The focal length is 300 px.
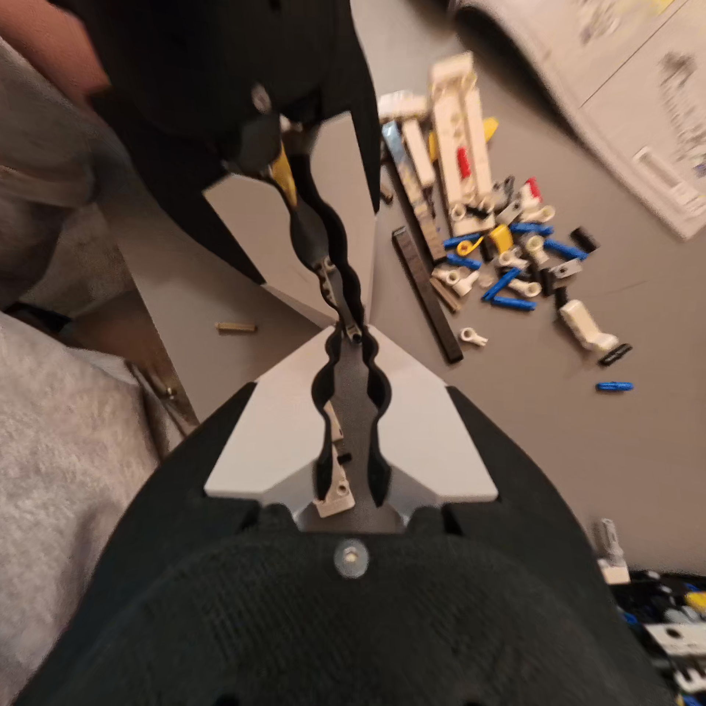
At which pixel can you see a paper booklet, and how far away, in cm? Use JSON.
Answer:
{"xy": [611, 114], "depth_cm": 16.7}

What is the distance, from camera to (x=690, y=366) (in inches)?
6.69

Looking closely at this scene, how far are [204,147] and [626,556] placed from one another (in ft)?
0.96

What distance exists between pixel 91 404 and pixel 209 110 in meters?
0.20

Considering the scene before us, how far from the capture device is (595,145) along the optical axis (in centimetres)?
16.8

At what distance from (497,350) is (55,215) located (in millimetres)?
311

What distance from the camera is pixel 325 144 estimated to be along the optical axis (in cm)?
11.4

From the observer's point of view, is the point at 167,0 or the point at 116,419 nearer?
the point at 167,0

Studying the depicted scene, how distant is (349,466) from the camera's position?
0.19m

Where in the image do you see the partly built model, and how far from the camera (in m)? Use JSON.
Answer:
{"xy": [668, 630], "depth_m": 0.136}

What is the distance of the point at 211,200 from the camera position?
0.348 ft

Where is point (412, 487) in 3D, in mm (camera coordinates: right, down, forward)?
(13, 30, 67)

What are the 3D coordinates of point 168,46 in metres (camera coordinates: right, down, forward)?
(-0.050, -0.083, 0.080)

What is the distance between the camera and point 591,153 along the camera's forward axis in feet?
0.56

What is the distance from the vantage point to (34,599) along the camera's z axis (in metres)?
0.16

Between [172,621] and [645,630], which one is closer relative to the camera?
[172,621]

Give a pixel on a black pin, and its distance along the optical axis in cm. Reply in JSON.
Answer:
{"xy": [344, 457], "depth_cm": 18.3}

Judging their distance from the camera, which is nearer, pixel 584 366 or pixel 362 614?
pixel 362 614

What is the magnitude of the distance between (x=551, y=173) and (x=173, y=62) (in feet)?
0.63

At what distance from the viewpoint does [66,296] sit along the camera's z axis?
0.94 m
